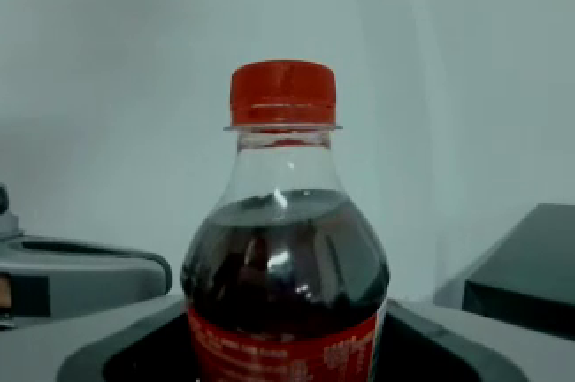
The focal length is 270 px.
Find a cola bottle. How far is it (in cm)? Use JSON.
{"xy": [283, 275], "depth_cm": 5.4}
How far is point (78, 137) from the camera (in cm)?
30.7
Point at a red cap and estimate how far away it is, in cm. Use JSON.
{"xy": [276, 92], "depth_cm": 6.2}
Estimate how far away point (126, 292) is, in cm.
10.9
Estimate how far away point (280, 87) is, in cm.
6.2
